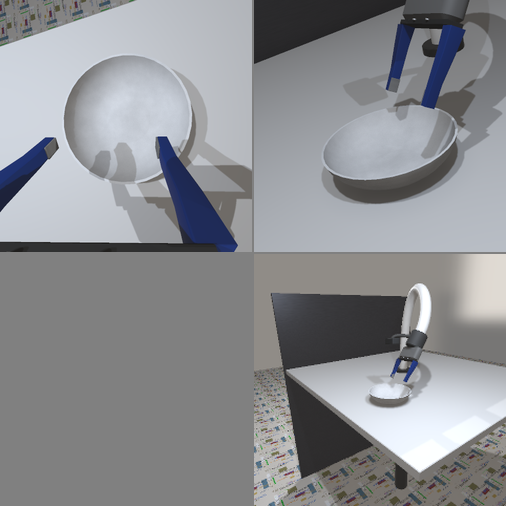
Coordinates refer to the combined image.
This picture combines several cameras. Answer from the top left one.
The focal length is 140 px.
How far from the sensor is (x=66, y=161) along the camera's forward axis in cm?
24.1

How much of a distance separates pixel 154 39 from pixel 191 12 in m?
0.072

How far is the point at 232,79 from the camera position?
0.201 m

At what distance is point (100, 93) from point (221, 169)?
0.693 ft

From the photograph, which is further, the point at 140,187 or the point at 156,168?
the point at 140,187

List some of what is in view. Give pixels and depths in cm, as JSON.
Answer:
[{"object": "bowl", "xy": [125, 117], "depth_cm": 22.4}]

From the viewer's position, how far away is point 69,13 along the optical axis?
1327mm

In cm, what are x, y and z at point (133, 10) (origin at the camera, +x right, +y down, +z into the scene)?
(1.4, -20.0, 24.5)

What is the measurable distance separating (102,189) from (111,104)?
13.6 centimetres

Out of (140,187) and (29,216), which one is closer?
(140,187)

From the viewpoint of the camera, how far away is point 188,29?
0.222 metres

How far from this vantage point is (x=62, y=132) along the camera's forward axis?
0.814 ft

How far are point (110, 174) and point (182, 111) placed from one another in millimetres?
126

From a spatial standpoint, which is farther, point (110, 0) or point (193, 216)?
point (110, 0)

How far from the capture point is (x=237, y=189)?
185 millimetres

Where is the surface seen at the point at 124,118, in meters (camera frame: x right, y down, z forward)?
(-0.002, -0.012, 0.224)

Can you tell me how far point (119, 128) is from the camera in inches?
8.83

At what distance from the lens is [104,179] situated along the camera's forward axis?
17.9 centimetres
